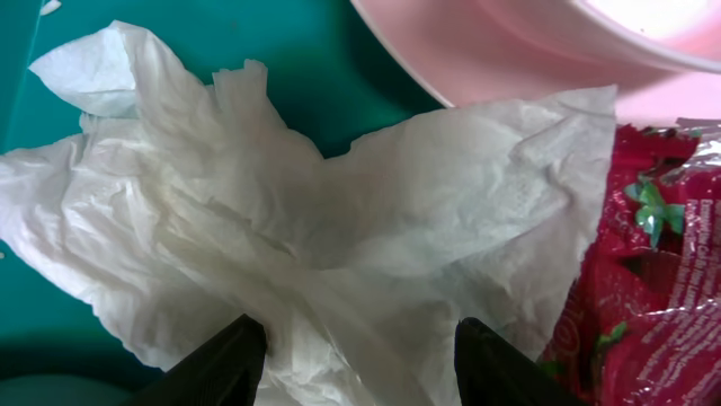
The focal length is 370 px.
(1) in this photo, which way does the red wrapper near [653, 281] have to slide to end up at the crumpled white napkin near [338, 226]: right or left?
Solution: left
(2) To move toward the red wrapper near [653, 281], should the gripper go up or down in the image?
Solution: up
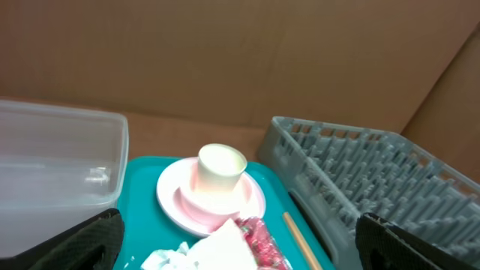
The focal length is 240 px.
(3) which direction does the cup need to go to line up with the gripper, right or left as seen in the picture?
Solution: right
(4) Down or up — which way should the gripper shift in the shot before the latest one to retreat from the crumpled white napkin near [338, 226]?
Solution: down
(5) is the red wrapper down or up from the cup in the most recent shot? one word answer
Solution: down
